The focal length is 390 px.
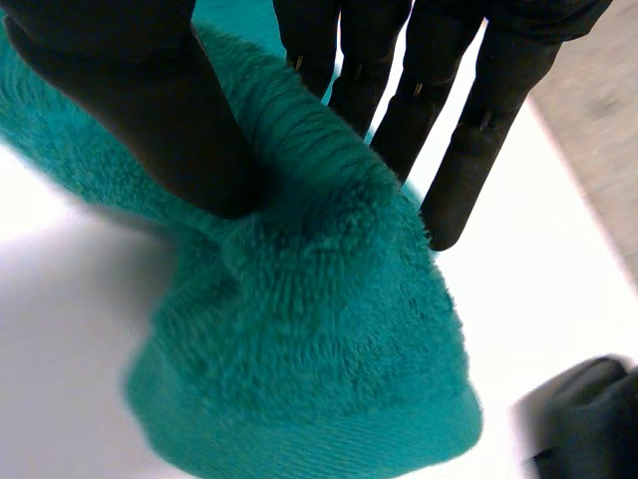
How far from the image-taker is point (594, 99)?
50.1 centimetres

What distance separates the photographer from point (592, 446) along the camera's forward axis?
0.231 m

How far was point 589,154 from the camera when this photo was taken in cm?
51.2

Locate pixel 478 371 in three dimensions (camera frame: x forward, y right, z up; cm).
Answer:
(28.1, 11.8, -9.7)

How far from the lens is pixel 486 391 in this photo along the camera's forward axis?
0.909 feet

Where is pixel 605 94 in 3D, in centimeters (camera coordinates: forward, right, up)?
(49.2, 36.7, 18.0)

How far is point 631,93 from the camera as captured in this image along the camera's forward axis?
0.474 metres

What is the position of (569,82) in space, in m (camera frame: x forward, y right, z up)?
(0.518, 0.338, 0.205)

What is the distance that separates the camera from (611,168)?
0.498 metres

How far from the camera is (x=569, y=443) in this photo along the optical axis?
0.787 ft

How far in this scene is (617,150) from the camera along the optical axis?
49.3 cm

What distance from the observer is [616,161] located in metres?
0.494
